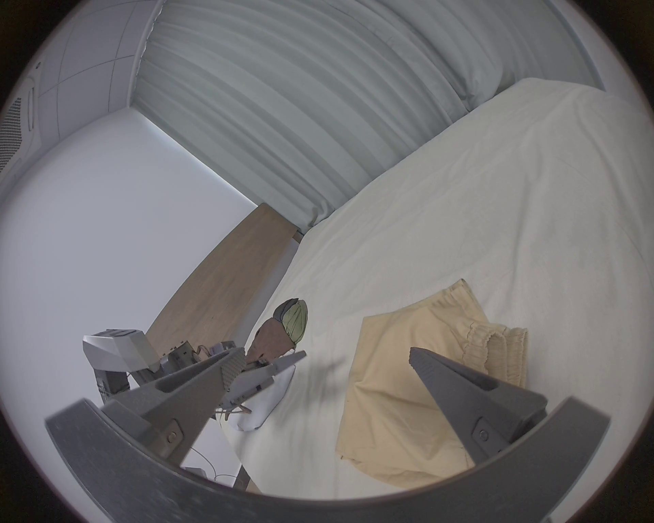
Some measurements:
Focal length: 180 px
1. Depth check: which is nearer the camera, point (299, 129) or point (192, 339)?
A. point (192, 339)
B. point (299, 129)
A. point (192, 339)
2. So how far away from us is point (340, 276) in this picture?
A. 11 centimeters
B. 33 centimeters
C. 59 centimeters
D. 19 centimeters
C. 59 centimeters
3. Work out how far point (182, 162) is from the camera's viewpoint.
A. 53 centimeters
B. 113 centimeters
B. 113 centimeters
4. How far away does point (286, 154) sit from the point where this was shot?
A. 65 centimeters
B. 111 centimeters
C. 189 centimeters
B. 111 centimeters
5. Please tell me the depth of point (327, 221) as seen from the camera.
A. 200 centimeters
B. 506 centimeters
C. 318 centimeters
D. 125 centimeters
D. 125 centimeters
